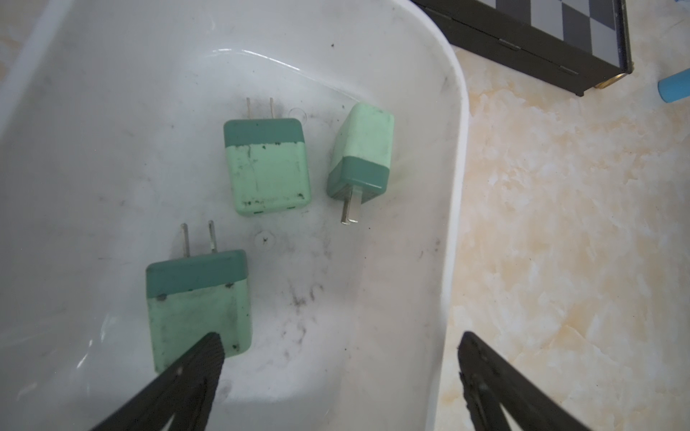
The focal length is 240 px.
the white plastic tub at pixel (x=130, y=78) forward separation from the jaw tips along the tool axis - 6 cm
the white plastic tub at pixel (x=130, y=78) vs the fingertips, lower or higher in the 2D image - higher
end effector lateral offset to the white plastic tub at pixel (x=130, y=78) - left: 10 cm
